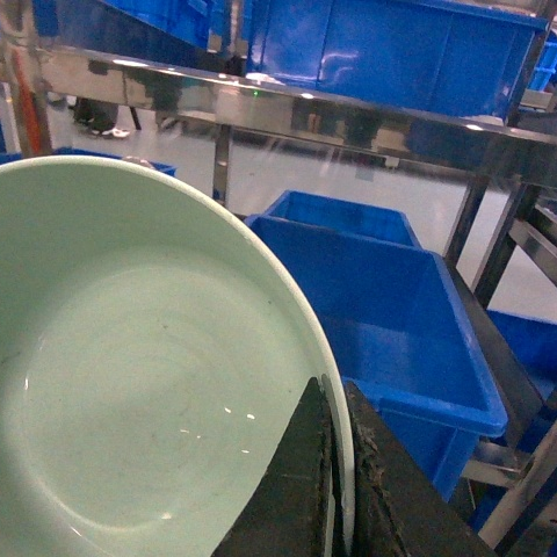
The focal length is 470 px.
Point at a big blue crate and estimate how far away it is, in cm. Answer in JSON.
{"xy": [425, 55], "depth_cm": 71.9}
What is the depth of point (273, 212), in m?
0.996
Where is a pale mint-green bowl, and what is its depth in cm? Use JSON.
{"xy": [115, 354], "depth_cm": 13.1}
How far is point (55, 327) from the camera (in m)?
0.133
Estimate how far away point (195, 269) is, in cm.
12.1
